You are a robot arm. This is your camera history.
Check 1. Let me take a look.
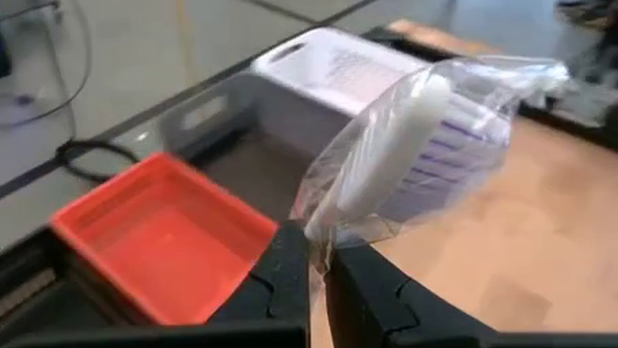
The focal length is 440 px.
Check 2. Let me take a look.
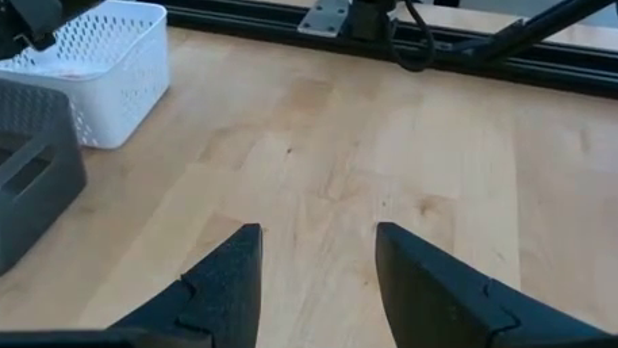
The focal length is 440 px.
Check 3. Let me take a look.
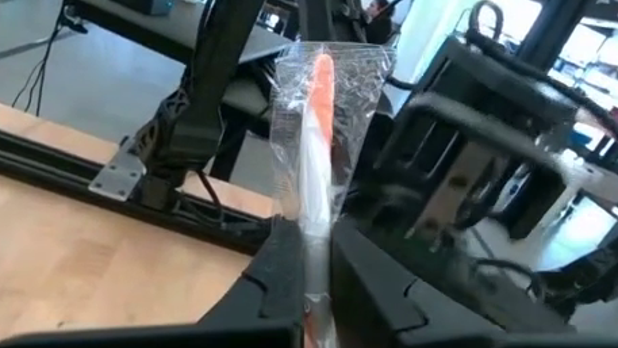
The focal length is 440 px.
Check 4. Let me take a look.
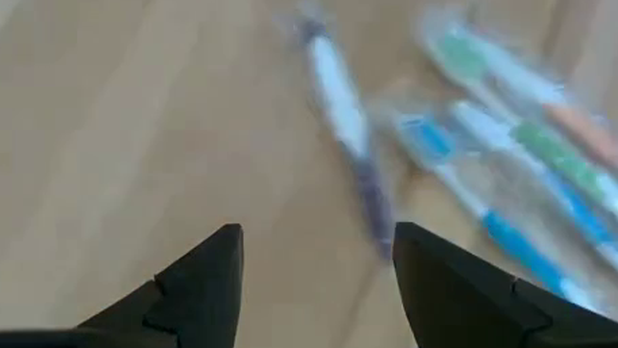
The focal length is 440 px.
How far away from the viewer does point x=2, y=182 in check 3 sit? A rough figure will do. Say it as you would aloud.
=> Five hundred seven millimetres.
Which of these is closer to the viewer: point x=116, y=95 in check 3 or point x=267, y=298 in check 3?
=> Point x=267, y=298 in check 3.
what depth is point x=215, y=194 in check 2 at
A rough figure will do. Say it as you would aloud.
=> Three hundred seventy millimetres.
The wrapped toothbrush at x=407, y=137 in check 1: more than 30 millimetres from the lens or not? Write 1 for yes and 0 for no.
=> 1
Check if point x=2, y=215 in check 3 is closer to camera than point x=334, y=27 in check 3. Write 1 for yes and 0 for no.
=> 0
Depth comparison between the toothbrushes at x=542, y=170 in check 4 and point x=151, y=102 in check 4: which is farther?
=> The toothbrushes at x=542, y=170 in check 4.
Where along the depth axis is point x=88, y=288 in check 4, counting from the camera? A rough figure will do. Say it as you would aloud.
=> One hundred sixty-eight millimetres.
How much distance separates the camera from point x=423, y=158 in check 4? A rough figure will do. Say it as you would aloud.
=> Two hundred twelve millimetres.
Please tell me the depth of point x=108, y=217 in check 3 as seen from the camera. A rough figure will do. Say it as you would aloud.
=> Five hundred thirty-six millimetres.
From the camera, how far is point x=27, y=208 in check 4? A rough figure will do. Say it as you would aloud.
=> One hundred sixty-four millimetres.
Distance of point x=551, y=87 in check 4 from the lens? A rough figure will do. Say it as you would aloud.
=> Two hundred forty millimetres.
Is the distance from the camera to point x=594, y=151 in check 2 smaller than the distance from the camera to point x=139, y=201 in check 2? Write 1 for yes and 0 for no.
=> 0
